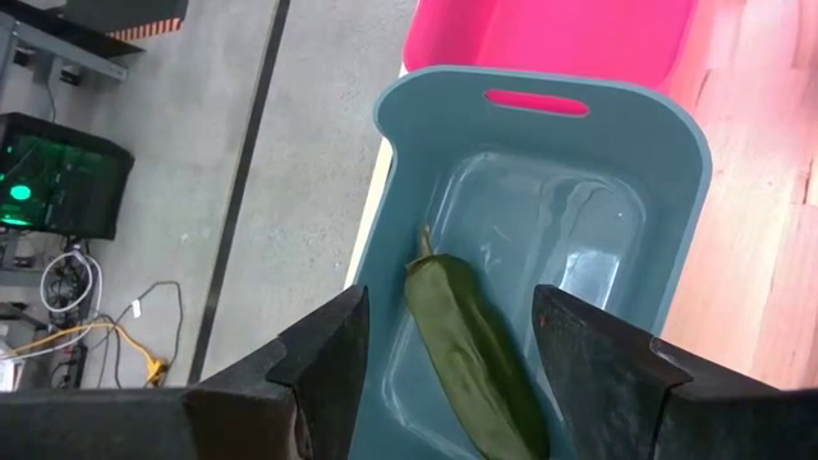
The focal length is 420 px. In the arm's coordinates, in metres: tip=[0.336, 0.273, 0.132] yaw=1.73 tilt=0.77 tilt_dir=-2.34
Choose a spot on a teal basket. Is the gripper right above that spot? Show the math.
Teal basket: pixel (665, 141)
Where the gripper would land: (556, 321)
Offset right in the picture ≈ 0.058 m
Offset up in the picture ≈ 0.064 m
Picture right, in the arm's axes = (cos(yaw), sin(yaw)) = (cos(1.73), sin(1.73)) = (-0.159, 0.987)
Picture up, in the arm's axes = (-sin(yaw), cos(yaw)) = (-0.987, -0.159)
Move = offset right × picture right + offset up × picture up = 0.058 × (-0.159, 0.987) + 0.064 × (-0.987, -0.159) = (-0.072, 0.047) m
Target = tip + move = (0.336, 0.273) + (-0.072, 0.047) = (0.264, 0.320) m
Distance to move = √((-0.072)² + 0.047²) = 0.086 m
Lined up (within 0.02 m)? 0.086 ≥ 0.02, so no
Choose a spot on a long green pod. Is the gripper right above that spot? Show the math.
Long green pod: pixel (467, 352)
Where the gripper would land: (556, 321)
Offset right in the picture ≈ -0.039 m
Offset up in the picture ≈ -0.015 m
Picture right, in the arm's axes = (cos(yaw), sin(yaw)) = (cos(1.73), sin(1.73)) = (-0.159, 0.987)
Picture up, in the arm's axes = (-sin(yaw), cos(yaw)) = (-0.987, -0.159)
Move = offset right × picture right + offset up × picture up = -0.039 × (-0.159, 0.987) + (-0.015) × (-0.987, -0.159) = (0.021, -0.036) m
Target = tip + move = (0.336, 0.273) + (0.021, -0.036) = (0.357, 0.237) m
Distance to move = √(0.021² + (-0.036)²) = 0.042 m
Lined up (within 0.02 m)? 0.042 ≥ 0.02, so no
